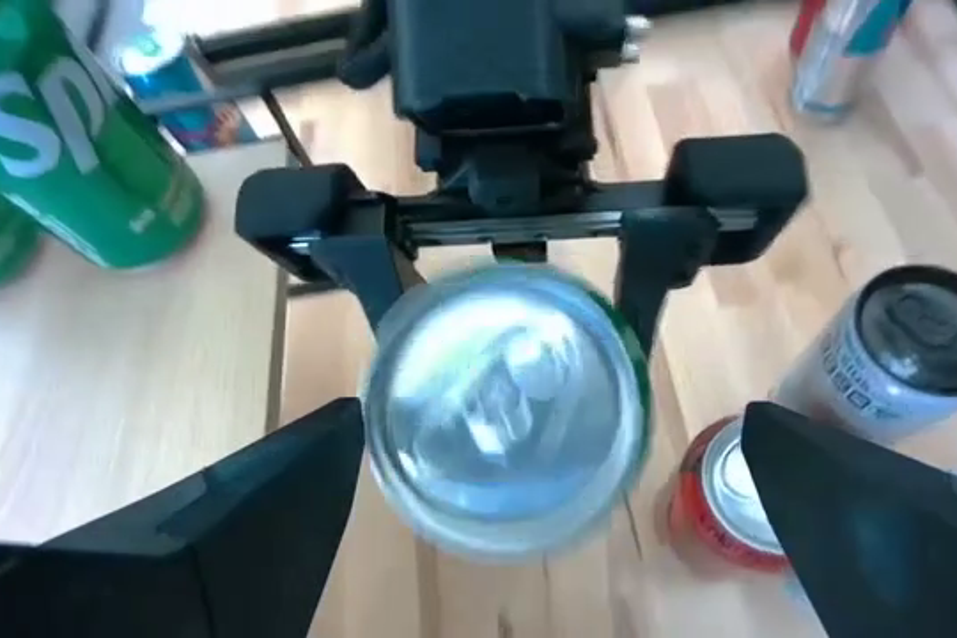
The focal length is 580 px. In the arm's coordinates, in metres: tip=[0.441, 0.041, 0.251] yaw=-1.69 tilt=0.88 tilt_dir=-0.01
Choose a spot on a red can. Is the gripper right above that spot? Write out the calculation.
Red can: pixel (716, 514)
Going straight down, the gripper lands at: (558, 439)
Error right in the picture ≈ 0.055 m
Error up in the picture ≈ 0.009 m (measured parallel to the ground, though from here the point appears below the landing spot)
Picture right, in the arm's axes = (cos(yaw), sin(yaw)) = (cos(-1.69), sin(-1.69)) = (-0.119, -0.993)
Picture up, in the arm's axes = (-sin(yaw), cos(yaw)) = (0.993, -0.119)
Move = error right × picture right + error up × picture up = 0.055 × (-0.119, -0.993) + 0.009 × (0.993, -0.119) = (0.002, -0.056) m
Goal = tip + move = (0.441, 0.041) + (0.002, -0.056) = (0.443, -0.015) m
Length of the move = √(0.002² + (-0.056)²) = 0.056 m
Lined up (within 0.02 m)? 0.056 ≥ 0.02, so no
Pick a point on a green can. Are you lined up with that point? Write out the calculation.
Green can: pixel (39, 126)
Going straight down, the gripper lands at: (558, 439)
Error right in the picture ≈ -0.175 m
Error up in the picture ≈ 0.121 m
Picture right, in the arm's axes = (cos(yaw), sin(yaw)) = (cos(-1.69), sin(-1.69)) = (-0.119, -0.993)
Picture up, in the arm's axes = (-sin(yaw), cos(yaw)) = (0.993, -0.119)
Move = error right × picture right + error up × picture up = -0.175 × (-0.119, -0.993) + 0.121 × (0.993, -0.119) = (0.141, 0.159) m
Goal = tip + move = (0.441, 0.041) + (0.141, 0.159) = (0.582, 0.200) m
Length of the move = √(0.141² + 0.159²) = 0.213 m
Lined up (within 0.02 m)? 0.213 ≥ 0.02, so no
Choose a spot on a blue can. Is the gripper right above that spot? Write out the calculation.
Blue can: pixel (140, 70)
Going straight down, the gripper lands at: (558, 439)
Error right in the picture ≈ -0.265 m
Error up in the picture ≈ 0.294 m
Picture right, in the arm's axes = (cos(yaw), sin(yaw)) = (cos(-1.69), sin(-1.69)) = (-0.119, -0.993)
Picture up, in the arm's axes = (-sin(yaw), cos(yaw)) = (0.993, -0.119)
Move = error right × picture right + error up × picture up = -0.265 × (-0.119, -0.993) + 0.294 × (0.993, -0.119) = (0.323, 0.228) m
Goal = tip + move = (0.441, 0.041) + (0.323, 0.228) = (0.764, 0.269) m
Length of the move = √(0.323² + 0.228²) = 0.395 m
Lined up (within 0.02 m)? 0.395 ≥ 0.02, so no
